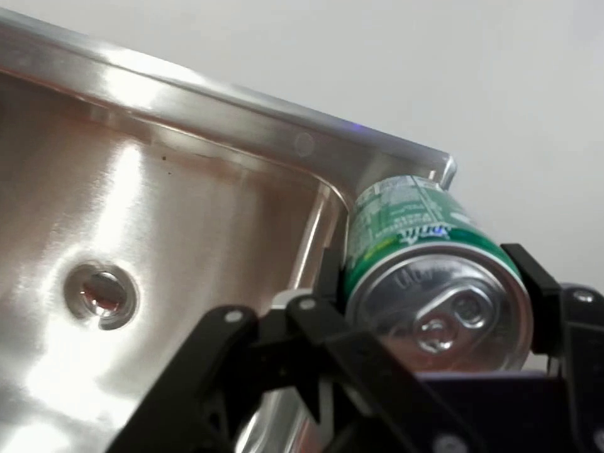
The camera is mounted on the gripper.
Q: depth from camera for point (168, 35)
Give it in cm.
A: Around 27.0cm.
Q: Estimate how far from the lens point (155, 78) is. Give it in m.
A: Around 0.215m.
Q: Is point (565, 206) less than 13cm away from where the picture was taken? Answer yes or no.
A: No.
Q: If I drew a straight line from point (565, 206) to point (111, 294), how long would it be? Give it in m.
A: Around 0.286m.
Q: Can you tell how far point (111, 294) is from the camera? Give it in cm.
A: Around 31.1cm.
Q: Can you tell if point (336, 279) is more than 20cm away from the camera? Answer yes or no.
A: No.
